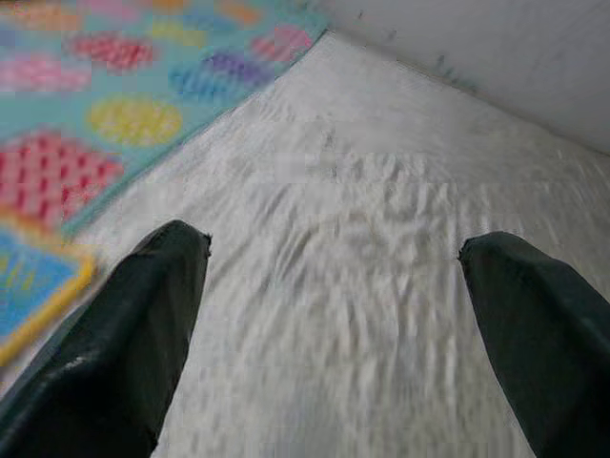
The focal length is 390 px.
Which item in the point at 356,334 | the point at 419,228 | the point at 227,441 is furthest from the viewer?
the point at 419,228

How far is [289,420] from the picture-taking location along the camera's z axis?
0.330 m

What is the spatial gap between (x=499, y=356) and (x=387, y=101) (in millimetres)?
946

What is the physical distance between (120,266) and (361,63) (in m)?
1.170

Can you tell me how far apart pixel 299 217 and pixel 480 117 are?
0.820 m

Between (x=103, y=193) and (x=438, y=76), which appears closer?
(x=103, y=193)

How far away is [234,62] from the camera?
2.746 feet

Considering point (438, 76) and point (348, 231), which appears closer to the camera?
point (348, 231)

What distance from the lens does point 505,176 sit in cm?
85.4

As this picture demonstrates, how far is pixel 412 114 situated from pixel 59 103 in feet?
2.401

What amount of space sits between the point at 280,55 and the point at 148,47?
317 millimetres

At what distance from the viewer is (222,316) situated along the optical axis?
38.4 cm

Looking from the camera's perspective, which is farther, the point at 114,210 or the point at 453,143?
the point at 453,143

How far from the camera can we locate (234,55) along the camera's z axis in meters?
0.861

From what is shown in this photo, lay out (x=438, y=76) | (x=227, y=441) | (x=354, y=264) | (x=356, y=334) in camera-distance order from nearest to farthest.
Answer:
1. (x=227, y=441)
2. (x=356, y=334)
3. (x=354, y=264)
4. (x=438, y=76)

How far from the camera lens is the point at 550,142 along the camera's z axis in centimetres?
113.3

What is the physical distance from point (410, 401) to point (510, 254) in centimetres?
34.4

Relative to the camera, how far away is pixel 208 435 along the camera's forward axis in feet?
0.992

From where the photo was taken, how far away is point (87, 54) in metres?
0.673

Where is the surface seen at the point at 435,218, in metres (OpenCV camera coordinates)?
(0.212, -0.013, 0.632)

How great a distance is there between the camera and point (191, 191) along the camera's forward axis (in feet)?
1.649

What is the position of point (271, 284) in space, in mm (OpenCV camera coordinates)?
(-37, 63, 430)

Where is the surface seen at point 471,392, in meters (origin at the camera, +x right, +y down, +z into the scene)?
(0.174, 0.172, 0.407)
